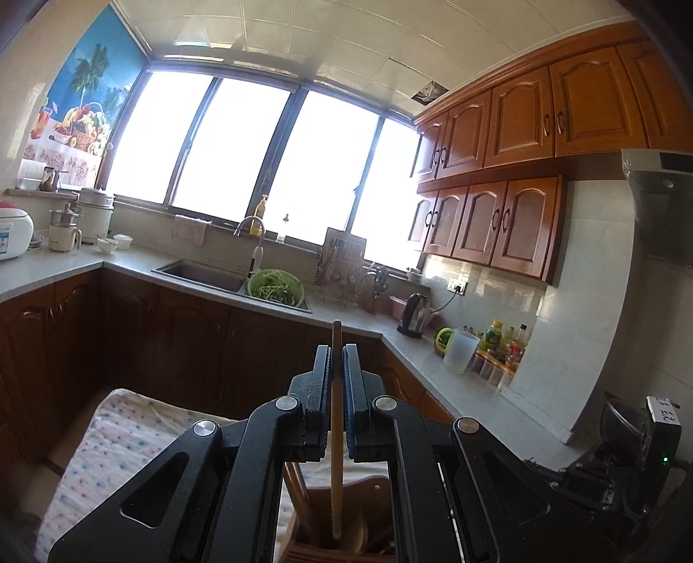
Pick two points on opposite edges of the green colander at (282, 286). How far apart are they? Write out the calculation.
True size ≈ 30.6 cm
Endpoints: (249, 279), (304, 292)
Size in the image = √((304 - 249)² + (292 - 279)²) = 57 px
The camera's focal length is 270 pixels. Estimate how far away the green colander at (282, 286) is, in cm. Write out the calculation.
Depth = focal length · true size / size in the image = 270 · 30.6 / 57 = 144.9 cm
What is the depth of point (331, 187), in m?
1.835
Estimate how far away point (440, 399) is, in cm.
75.4
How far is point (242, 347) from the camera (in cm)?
115.1
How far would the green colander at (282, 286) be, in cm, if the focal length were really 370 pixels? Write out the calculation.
Depth = focal length · true size / size in the image = 370 · 30.6 / 57 = 198.6 cm
